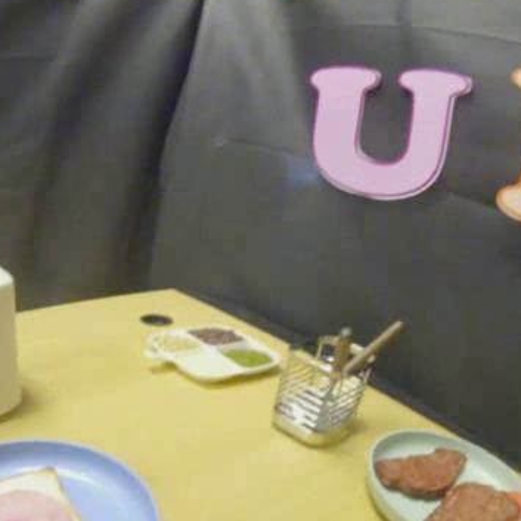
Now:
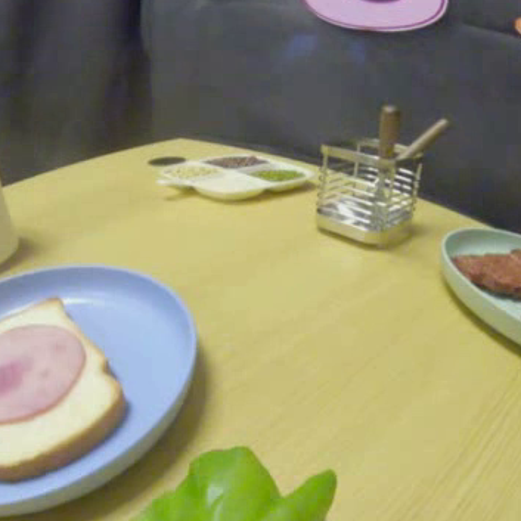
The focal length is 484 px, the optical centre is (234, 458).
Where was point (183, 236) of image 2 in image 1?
[160, 415]
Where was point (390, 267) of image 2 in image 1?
[325, 467]
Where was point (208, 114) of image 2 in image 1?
[202, 268]
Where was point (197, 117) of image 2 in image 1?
[191, 269]
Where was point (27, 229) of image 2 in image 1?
[30, 380]
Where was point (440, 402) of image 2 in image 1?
out of view
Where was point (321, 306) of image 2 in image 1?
[260, 500]
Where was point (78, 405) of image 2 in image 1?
out of view
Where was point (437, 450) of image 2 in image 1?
out of view
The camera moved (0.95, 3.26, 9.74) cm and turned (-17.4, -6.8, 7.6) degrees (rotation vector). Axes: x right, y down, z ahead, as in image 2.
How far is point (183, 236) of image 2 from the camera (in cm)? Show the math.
Same point in image 1: (160, 415)
Lens distortion: too large to triangulate
Estimated depth ~ 42.1 cm
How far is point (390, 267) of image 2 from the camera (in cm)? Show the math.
Same point in image 1: (325, 467)
Lens distortion: too large to triangulate
Estimated depth ~ 38.1 cm
